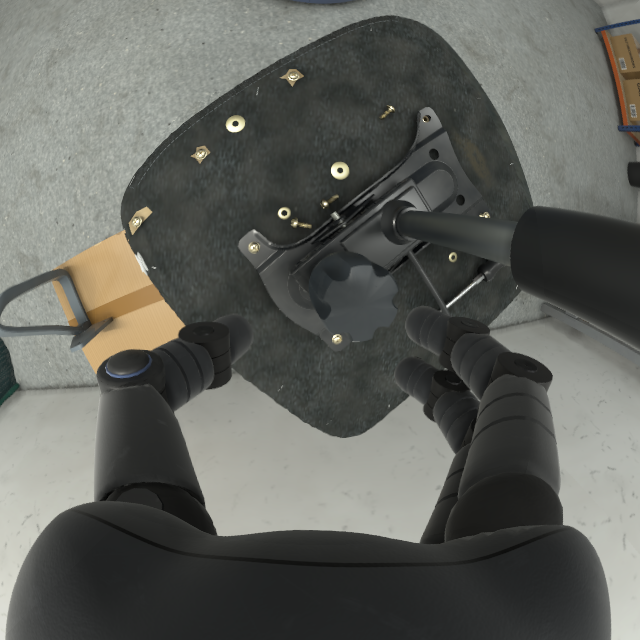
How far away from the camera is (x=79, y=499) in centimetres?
43.8

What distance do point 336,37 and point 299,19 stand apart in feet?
2.486

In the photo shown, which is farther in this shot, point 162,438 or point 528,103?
point 528,103

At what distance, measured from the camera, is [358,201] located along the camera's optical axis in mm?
302

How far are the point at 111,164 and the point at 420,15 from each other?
1.251 m

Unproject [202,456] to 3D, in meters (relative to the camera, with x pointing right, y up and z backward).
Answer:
(-0.301, -0.349, -0.634)

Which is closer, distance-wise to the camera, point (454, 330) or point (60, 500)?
point (454, 330)

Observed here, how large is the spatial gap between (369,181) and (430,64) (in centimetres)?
20.2

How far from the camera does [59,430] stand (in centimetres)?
65.1

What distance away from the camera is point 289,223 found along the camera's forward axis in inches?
12.01

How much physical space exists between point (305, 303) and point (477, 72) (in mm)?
1233

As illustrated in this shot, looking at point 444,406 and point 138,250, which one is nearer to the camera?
point 444,406

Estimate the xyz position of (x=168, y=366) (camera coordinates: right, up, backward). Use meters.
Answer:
(-0.056, -0.017, -0.095)

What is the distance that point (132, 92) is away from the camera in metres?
0.573

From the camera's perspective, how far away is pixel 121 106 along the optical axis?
58.3 cm

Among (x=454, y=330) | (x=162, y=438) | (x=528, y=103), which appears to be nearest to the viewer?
(x=162, y=438)

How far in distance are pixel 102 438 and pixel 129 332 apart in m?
0.758

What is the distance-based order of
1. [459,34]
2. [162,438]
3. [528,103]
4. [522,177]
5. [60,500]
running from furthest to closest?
[528,103], [459,34], [60,500], [522,177], [162,438]

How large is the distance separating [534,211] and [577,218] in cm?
2.7

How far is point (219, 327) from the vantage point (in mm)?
128

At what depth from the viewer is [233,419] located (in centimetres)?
77.2

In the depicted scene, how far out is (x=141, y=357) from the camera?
8.7 centimetres

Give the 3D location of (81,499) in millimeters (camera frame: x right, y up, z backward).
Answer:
(-601, -452, -440)
